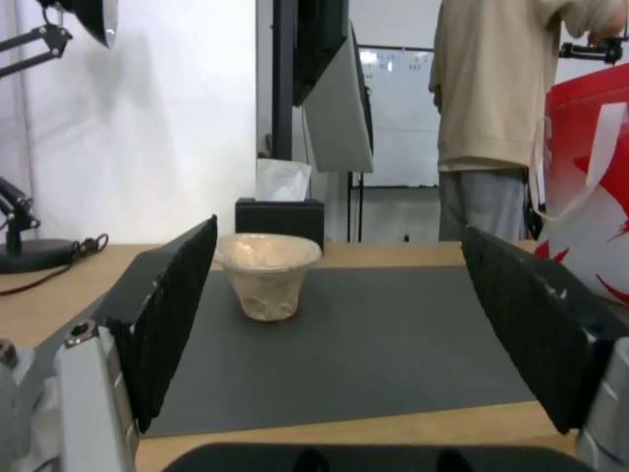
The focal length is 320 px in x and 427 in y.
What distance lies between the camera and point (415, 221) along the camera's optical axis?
2.973m

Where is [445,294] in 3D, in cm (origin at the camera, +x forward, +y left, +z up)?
(51.8, -21.9, -6.8)

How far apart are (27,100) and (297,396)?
0.861 m

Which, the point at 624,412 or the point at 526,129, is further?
the point at 526,129

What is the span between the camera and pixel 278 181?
72.3cm

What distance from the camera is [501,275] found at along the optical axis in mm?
110

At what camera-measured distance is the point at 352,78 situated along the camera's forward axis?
1.676m

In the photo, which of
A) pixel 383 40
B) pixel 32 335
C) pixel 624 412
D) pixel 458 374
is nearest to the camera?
pixel 624 412

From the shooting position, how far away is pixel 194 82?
0.785 meters

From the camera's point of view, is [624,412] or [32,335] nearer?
[624,412]

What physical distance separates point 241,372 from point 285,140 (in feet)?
2.277

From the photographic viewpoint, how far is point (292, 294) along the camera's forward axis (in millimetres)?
401

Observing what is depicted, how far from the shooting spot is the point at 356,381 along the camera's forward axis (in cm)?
31.0

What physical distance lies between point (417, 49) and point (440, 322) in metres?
2.668

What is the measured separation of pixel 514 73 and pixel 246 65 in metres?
0.877

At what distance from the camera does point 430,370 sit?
32.9 cm

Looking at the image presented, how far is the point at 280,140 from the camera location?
93.7 cm

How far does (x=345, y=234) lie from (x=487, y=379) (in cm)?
266.0

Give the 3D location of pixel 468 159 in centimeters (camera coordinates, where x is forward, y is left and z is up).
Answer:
(114.1, -56.8, 21.7)

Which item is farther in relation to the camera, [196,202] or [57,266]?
[196,202]

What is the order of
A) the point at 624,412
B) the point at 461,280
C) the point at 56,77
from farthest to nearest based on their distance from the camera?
the point at 56,77 > the point at 461,280 > the point at 624,412

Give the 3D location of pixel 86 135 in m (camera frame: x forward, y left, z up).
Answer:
(0.762, 0.543, 0.189)

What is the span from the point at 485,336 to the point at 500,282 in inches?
13.09
